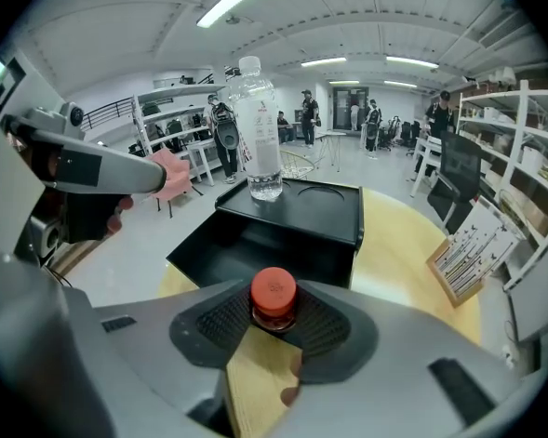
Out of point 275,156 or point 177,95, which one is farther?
point 177,95

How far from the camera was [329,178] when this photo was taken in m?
2.204

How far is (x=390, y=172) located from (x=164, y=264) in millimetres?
3866

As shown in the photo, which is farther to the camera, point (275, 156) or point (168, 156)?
point (168, 156)

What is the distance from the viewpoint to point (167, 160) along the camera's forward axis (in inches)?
71.60

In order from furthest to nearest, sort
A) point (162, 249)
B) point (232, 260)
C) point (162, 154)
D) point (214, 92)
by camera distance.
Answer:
point (214, 92), point (162, 154), point (162, 249), point (232, 260)

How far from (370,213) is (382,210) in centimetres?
4.1

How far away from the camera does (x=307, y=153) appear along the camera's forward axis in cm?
347.6

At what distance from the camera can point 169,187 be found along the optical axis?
161.8 centimetres

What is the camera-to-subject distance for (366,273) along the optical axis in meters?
0.200

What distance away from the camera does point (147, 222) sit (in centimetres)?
170.6

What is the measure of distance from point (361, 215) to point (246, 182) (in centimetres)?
23.5

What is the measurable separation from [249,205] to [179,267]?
0.501 feet

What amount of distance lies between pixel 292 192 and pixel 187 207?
2.116m

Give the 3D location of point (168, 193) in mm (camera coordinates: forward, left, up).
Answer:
(1641, 1447, 332)

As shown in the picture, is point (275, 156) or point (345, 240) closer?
point (345, 240)

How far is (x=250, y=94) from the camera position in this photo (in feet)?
0.487

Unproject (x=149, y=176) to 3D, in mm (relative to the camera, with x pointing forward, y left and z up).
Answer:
(81, 93, 31)

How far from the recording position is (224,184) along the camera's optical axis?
238.1 centimetres

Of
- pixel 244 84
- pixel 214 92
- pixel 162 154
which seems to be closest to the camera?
pixel 244 84

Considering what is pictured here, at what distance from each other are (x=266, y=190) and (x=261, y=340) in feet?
0.753

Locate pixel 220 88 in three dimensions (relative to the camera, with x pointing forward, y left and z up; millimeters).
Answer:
(2372, 1255, 3005)

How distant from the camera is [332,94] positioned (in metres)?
4.232
